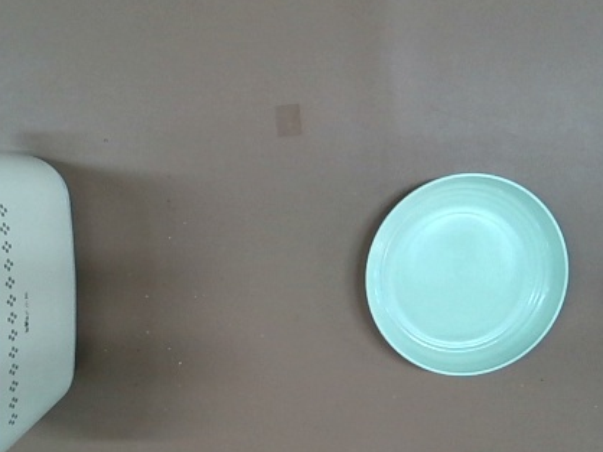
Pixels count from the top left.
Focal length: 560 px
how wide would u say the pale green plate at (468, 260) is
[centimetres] Around 19.8 cm.
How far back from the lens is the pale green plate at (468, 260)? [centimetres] Around 55.7 cm.
